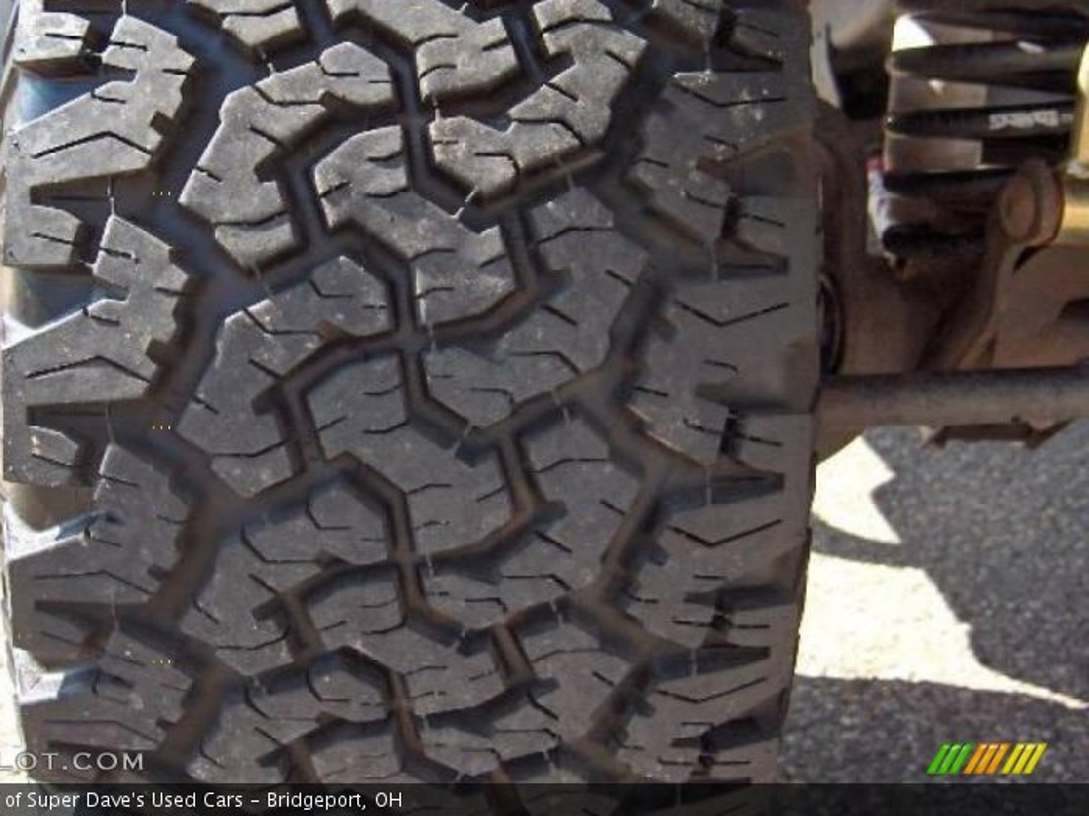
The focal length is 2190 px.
Straight-line distance, the spot at (19, 367) to the tread block located at (86, 351): 2.2 centimetres.
A string stretched from the spot at (436, 368) to the spot at (200, 456) would measure 7.6 centimetres.
The distance from the camera to the tread block located at (86, 351) is 65.0 centimetres.
The spot at (428, 13) has a depth from the camera of 64.9 centimetres.
Seen from the camera, the spot at (436, 368) lies at a depth of 64.3 centimetres.
The spot at (200, 456) has a depth from the camera of 65.3 centimetres.
In camera coordinates, the spot at (19, 367) has a depth of 65.5 centimetres.
